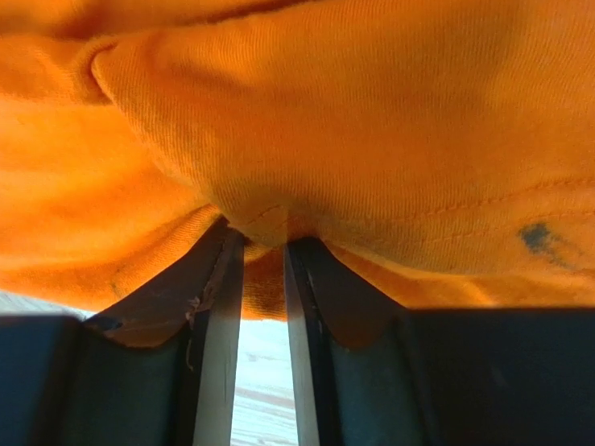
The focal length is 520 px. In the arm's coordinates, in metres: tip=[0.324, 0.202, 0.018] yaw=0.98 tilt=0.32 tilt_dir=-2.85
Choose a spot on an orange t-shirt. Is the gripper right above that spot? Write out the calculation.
Orange t-shirt: pixel (359, 117)
Going straight down, the gripper lands at: (261, 223)
Error right in the picture: about 0.024 m
Error up in the picture: about 0.039 m
Picture right, in the arm's axes = (cos(yaw), sin(yaw)) = (cos(0.98), sin(0.98)) = (0.557, 0.830)
Picture up, in the arm's axes = (-sin(yaw), cos(yaw)) = (-0.830, 0.557)
Move = error right * picture right + error up * picture up = 0.024 * (0.557, 0.830) + 0.039 * (-0.830, 0.557) = (-0.019, 0.042) m
New position = tip + move = (0.324, 0.202) + (-0.019, 0.042) = (0.305, 0.244) m
Distance to move = sqrt((-0.019)^2 + 0.042^2) = 0.046 m
Lined up (within 0.02 m)? 0.046 >= 0.02, so no
